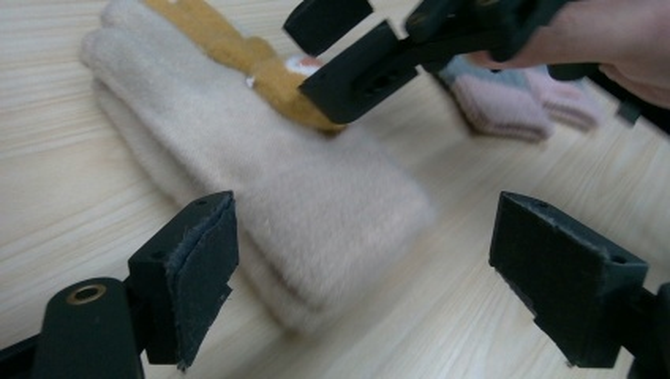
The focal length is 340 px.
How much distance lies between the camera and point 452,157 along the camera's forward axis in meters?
0.23

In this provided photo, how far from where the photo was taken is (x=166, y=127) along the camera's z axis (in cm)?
13.4

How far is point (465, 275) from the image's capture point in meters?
0.18

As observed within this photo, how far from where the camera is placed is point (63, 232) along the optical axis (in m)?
0.13

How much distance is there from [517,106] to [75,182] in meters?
0.28

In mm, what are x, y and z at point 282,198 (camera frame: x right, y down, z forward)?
(-20, 3, 129)

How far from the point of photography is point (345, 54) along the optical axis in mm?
119

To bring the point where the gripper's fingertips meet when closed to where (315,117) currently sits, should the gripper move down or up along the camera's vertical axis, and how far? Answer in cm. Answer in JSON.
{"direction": "up", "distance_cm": 3.9}

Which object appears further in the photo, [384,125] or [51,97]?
[384,125]

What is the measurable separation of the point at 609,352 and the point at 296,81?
13.7 cm

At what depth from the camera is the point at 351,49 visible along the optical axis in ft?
0.39

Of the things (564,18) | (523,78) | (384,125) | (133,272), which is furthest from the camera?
(523,78)

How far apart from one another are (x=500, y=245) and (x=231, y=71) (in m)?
0.14

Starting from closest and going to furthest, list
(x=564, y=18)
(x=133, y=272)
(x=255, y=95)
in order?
(x=133, y=272)
(x=564, y=18)
(x=255, y=95)

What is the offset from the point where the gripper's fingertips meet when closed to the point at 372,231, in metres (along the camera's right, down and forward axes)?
(0.005, 0.009, 0.021)

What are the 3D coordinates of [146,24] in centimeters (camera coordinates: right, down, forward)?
(-9.4, -8.2, 16.9)

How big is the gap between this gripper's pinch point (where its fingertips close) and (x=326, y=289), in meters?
0.03

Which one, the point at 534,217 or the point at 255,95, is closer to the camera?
the point at 534,217

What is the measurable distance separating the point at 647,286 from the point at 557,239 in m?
0.21

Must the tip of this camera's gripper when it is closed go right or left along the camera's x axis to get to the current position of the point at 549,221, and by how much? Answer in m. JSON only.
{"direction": "right", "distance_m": 0.039}

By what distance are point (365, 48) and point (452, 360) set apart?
0.435ft

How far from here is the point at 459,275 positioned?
0.18 metres

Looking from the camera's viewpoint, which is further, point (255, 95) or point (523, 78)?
point (523, 78)

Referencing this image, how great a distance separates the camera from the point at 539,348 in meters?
0.17

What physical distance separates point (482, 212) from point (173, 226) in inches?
7.28

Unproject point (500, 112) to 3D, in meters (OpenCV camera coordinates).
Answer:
(0.120, -0.056, 0.248)

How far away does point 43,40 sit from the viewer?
18.1 cm
